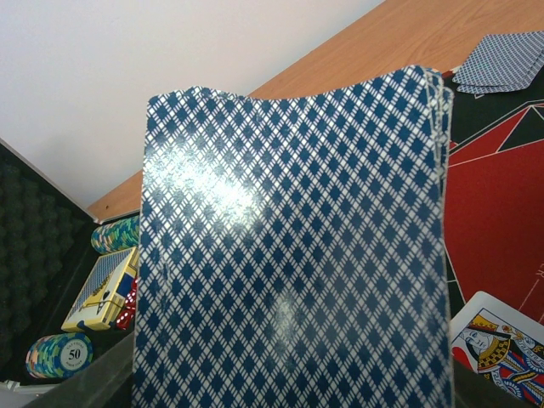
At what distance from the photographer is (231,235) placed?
0.065 meters

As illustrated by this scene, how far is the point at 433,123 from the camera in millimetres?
60

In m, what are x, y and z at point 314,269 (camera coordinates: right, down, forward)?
(0.008, 0.012, 0.061)

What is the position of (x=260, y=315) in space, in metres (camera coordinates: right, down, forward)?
(-0.002, 0.020, 0.062)

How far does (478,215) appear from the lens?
24.2cm

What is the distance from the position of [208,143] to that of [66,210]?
0.423 metres

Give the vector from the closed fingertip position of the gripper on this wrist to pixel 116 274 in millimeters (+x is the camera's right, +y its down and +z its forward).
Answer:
(-169, 41, 267)

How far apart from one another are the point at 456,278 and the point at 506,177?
0.308 feet

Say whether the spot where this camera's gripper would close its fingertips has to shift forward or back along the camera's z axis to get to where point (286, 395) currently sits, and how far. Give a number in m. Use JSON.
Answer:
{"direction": "back", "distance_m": 0.037}

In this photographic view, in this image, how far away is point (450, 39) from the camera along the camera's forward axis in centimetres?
39.8

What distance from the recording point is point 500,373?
0.588 feet

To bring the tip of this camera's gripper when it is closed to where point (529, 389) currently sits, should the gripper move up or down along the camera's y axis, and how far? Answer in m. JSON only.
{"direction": "down", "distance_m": 0.060}

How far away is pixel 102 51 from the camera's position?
0.469 metres

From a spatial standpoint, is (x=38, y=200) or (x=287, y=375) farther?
(x=38, y=200)

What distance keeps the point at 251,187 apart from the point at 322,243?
0.059 feet

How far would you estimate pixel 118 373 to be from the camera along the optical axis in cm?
5.8

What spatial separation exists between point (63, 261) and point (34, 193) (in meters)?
0.087

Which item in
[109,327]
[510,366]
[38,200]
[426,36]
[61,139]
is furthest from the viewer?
[61,139]

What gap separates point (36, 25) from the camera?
0.427 m

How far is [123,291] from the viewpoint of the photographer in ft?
1.140

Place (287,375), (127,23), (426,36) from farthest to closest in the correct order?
(127,23), (426,36), (287,375)

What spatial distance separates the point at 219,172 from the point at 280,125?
16 mm

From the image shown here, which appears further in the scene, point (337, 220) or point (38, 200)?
point (38, 200)

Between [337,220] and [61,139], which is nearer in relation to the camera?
[337,220]

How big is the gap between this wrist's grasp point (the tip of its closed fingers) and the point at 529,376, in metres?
0.166

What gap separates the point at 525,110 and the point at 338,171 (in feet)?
1.014

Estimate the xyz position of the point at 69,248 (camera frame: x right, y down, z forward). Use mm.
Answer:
(-250, 54, 411)
